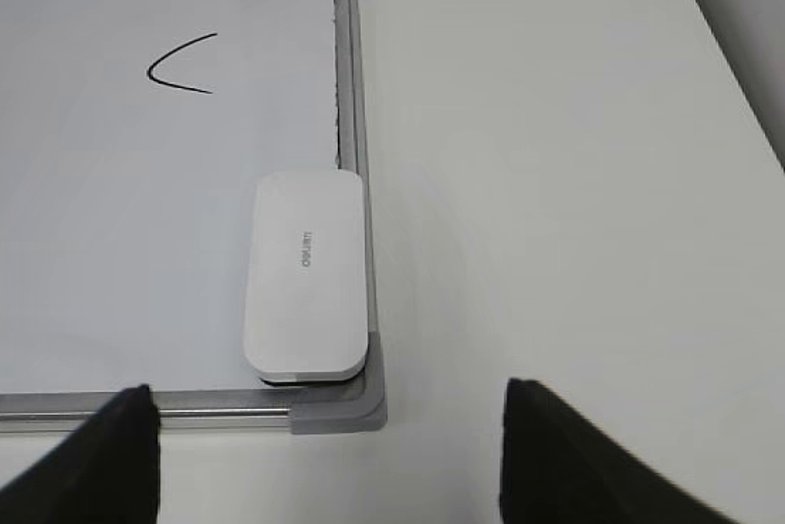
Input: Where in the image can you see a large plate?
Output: The camera can't see the large plate from here.
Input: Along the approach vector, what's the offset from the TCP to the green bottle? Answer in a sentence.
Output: The camera can't see the green bottle from here.
